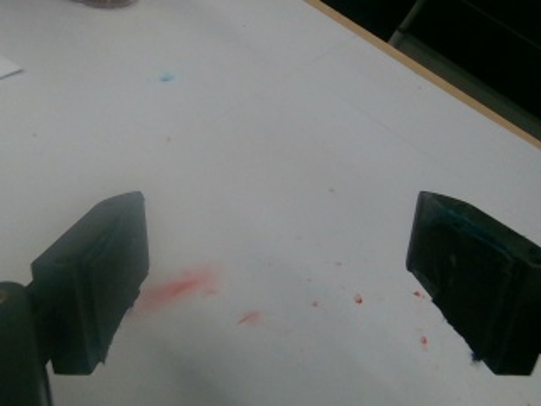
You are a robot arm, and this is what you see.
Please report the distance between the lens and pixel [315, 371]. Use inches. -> Estimated at 5.9 in.
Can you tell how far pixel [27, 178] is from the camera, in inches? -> Somewhere near 6.1 in.
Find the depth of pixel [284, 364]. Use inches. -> It's roughly 5.8 in from the lens.
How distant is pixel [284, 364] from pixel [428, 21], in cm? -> I get 170.3 cm.
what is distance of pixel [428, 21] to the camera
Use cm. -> It's roughly 151.3 cm from the lens.
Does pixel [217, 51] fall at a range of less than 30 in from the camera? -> Yes.
